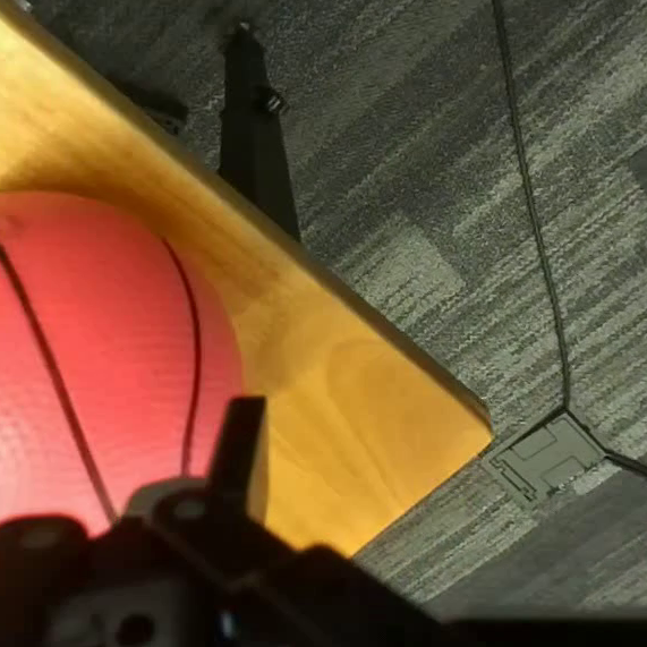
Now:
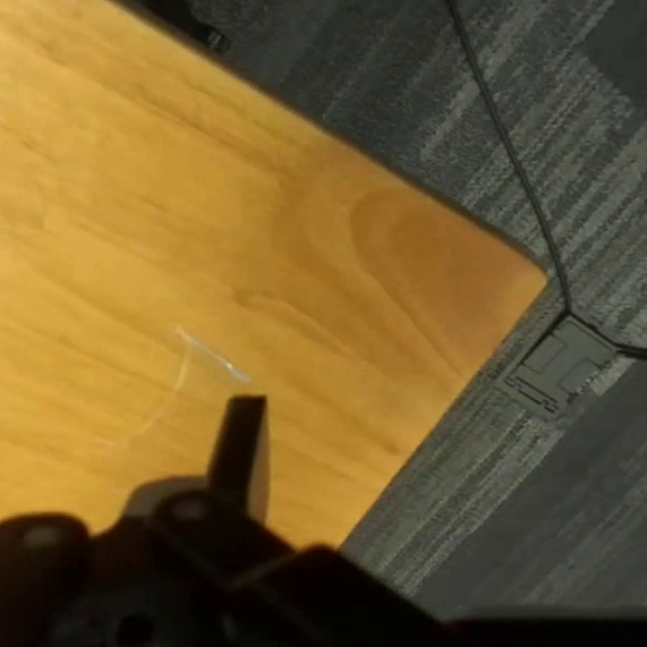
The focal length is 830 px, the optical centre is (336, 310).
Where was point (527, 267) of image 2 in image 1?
[476, 424]
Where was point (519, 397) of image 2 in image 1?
[501, 479]
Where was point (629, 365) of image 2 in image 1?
[614, 472]
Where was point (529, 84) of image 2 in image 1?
[571, 187]
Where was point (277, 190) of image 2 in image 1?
[267, 321]
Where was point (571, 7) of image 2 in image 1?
[625, 124]
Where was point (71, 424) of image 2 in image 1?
hidden
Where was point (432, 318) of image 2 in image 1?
[383, 450]
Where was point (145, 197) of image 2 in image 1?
hidden
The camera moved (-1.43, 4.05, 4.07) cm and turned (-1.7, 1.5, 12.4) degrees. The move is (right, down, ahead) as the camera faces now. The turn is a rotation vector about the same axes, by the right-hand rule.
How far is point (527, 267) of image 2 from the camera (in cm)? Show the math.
Same point in image 1: (476, 424)
Lens distortion: small
Without the rotation = (476, 424) rotated by (1.7, -1.5, -12.4) degrees = (472, 369)
Parallax in y = 369 - 267 = 102 px
Pixels from centre = 369 - 310 = 59 px
Depth = (focal length × move down - pixels from centre × move ahead) / parallax = (830 × 4.05 - 59 × 4.07) / 102 = (3361.5 - 240.13) / 102 = 3121.37 / 102 = 30.6 cm
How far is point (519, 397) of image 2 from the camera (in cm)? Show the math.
Same point in image 1: (501, 479)
Lens distortion: small
Without the rotation = (501, 479) rotated by (1.7, -1.5, -12.4) degrees = (507, 416)
Parallax in y = 416 - 397 = 19 px
Pixels from centre = 416 - 310 = 106 px
Depth = (focal length × move down - pixels from centre × move ahead) / parallax = (830 × 4.05 - 106 × 4.07) / 19 = (3361.5 - 431.42) / 19 = 2930.08 / 19 = 154.2 cm
